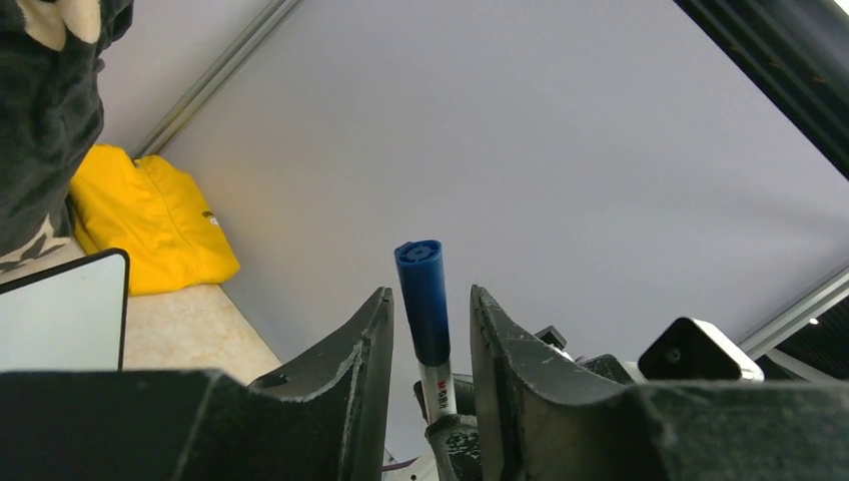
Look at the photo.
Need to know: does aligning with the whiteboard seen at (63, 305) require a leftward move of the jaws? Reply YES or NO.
YES
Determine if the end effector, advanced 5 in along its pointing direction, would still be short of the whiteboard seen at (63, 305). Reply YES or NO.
NO
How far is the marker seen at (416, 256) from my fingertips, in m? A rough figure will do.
0.03
